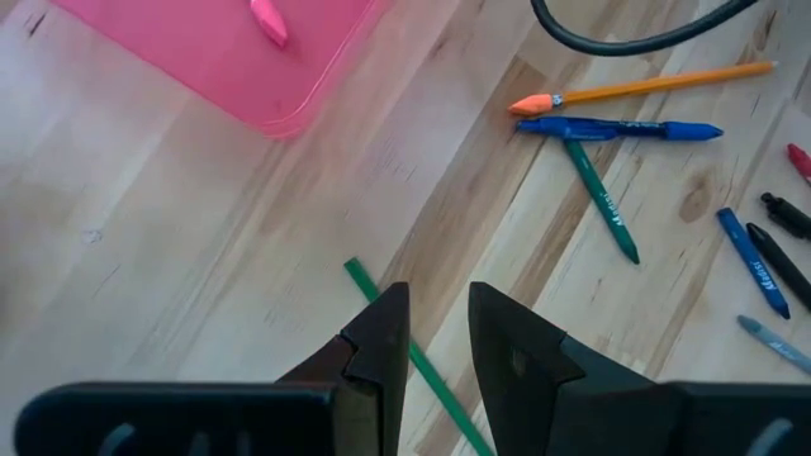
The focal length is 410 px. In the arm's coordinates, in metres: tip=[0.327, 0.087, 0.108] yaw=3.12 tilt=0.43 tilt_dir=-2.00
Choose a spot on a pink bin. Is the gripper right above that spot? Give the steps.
Pink bin: pixel (217, 57)
Going straight down, the gripper lands at: (388, 275)
Gap right in the picture ≈ -0.092 m
Gap up in the picture ≈ 0.116 m
Picture right, in the arm's axes = (cos(yaw), sin(yaw)) = (cos(3.12), sin(3.12)) = (-1.000, 0.022)
Picture up, in the arm's axes = (-sin(yaw), cos(yaw)) = (-0.022, -1.000)
Move = gap right × picture right + gap up × picture up = -0.092 × (-1.000, 0.022) + 0.116 × (-0.022, -1.000) = (0.089, -0.118) m
New position = tip + move = (0.327, 0.087) + (0.089, -0.118) = (0.416, -0.031) m
Distance to move = √(0.089² + (-0.118)²) = 0.148 m
Lined up (within 0.02 m)? 0.148 ≥ 0.02, so no
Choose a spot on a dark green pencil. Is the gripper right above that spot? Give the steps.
Dark green pencil: pixel (418, 359)
Going straight down, the gripper lands at: (388, 275)
Gap right in the picture ≈ 0.016 m
Gap up in the picture ≈ -0.047 m
Picture right, in the arm's axes = (cos(yaw), sin(yaw)) = (cos(3.12), sin(3.12)) = (-1.000, 0.022)
Picture up, in the arm's axes = (-sin(yaw), cos(yaw)) = (-0.022, -1.000)
Move = gap right × picture right + gap up × picture up = 0.016 × (-1.000, 0.022) + (-0.047) × (-0.022, -1.000) = (-0.015, 0.047) m
New position = tip + move = (0.327, 0.087) + (-0.015, 0.047) = (0.312, 0.134) m
Distance to move = √((-0.015)² + 0.047²) = 0.049 m
Lined up (within 0.02 m)? 0.049 ≥ 0.02, so no
